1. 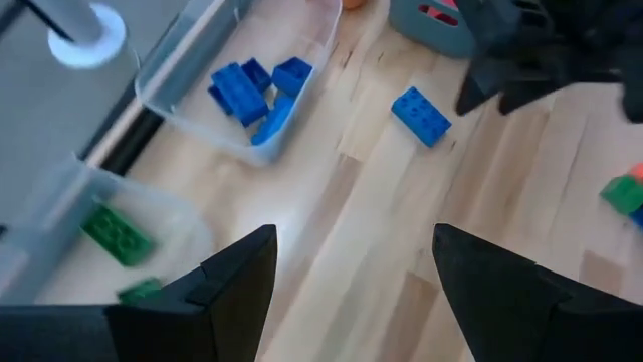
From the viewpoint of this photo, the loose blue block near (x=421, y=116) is 37.0cm away.
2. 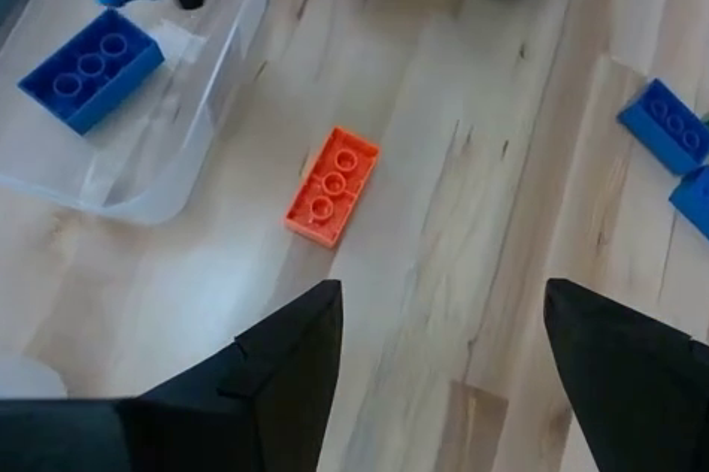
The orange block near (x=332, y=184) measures 3.1cm across.
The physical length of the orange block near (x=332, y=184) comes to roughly 6.7cm.
